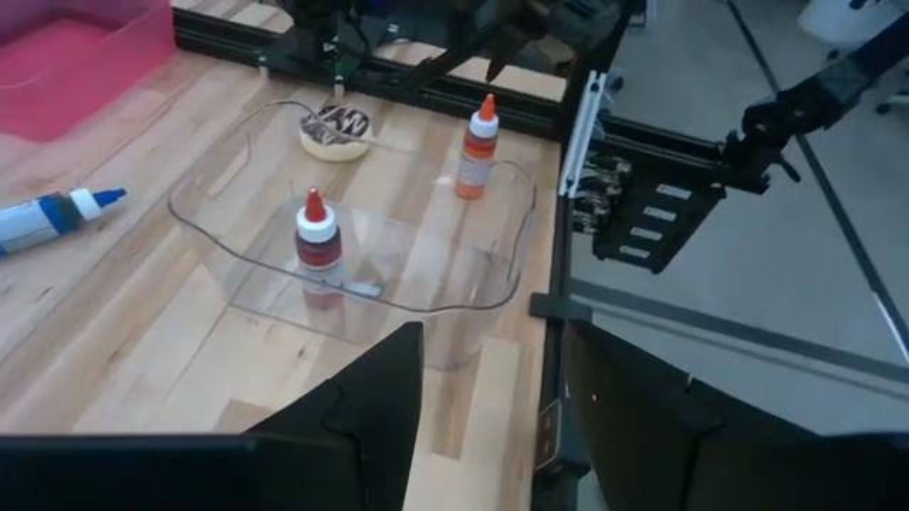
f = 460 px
An arrow in the image starts at the red-capped bottle at (320, 253) and ends at the orange-capped bottle at (480, 136). Ignoring vertical movement, which way does it point, right or left?
=> Right
Sorting the orange-capped bottle at (480, 136) and the red-capped bottle at (320, 253) by pixel row counted from the top, largest first, which ends up first in the list: the red-capped bottle at (320, 253) or the orange-capped bottle at (480, 136)?
=> The red-capped bottle
If the picture were gradually cropped from its left side, which of the orange-capped bottle at (480, 136) or the red-capped bottle at (320, 253) would survive longer?
=> The orange-capped bottle
Working up from the photo's lower edge, would the orange-capped bottle at (480, 136) be met later than the red-capped bottle at (320, 253)?
=> Yes
